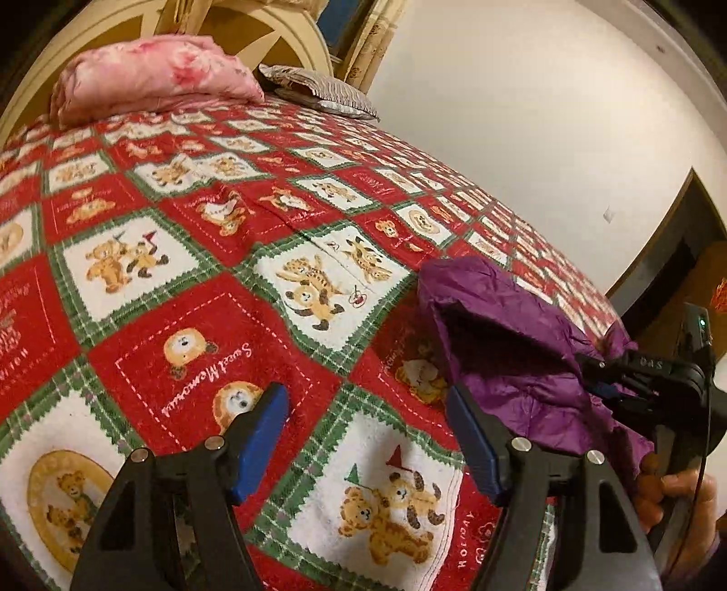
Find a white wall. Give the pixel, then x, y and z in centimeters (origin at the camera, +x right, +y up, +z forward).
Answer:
(545,113), at (110.9, 122.5, 111.6)

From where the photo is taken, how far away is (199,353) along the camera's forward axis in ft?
0.397

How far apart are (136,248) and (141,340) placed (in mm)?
77

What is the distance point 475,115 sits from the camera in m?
1.308

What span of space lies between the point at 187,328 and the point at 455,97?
190.1 cm

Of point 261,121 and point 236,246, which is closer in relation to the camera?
point 236,246

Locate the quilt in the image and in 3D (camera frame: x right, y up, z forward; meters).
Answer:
(204, 272), at (-0.102, 0.026, 0.155)

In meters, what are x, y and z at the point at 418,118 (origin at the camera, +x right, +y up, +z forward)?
(0.340, 1.243, 1.456)

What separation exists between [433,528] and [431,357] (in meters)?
0.116

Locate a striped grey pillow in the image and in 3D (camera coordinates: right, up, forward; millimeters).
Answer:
(317,86), at (-200, 952, 879)

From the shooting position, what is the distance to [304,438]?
0.398ft

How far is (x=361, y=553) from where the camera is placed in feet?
0.295

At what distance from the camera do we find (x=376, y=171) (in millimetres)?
456

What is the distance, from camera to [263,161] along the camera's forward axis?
30.7cm

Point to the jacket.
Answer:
[513,345]

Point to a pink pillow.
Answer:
(150, 77)

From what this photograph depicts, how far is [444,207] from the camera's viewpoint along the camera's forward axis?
1.567 feet

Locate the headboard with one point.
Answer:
(282, 27)

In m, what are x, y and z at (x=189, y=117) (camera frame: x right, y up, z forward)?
(-0.344, 0.382, 0.363)

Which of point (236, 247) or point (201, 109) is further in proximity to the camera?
point (201, 109)

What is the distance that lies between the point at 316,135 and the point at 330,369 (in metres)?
0.550

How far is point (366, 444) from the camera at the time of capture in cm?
13.3

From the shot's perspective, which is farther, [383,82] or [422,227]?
[383,82]
